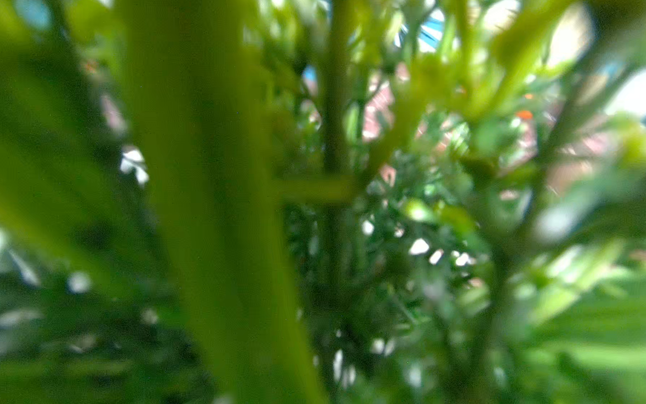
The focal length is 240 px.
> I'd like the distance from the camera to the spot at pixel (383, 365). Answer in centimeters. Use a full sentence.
Along the camera's viewing axis, the spot at pixel (383, 365) is 8.3 cm out.
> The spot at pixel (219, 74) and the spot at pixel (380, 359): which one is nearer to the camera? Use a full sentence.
For the spot at pixel (219, 74) versus the spot at pixel (380, 359), closer to the camera is the spot at pixel (219, 74).
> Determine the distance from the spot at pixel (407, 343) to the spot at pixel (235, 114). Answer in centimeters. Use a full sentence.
The vector from the spot at pixel (407, 343) to the spot at pixel (235, 114) has a length of 8.7 cm.
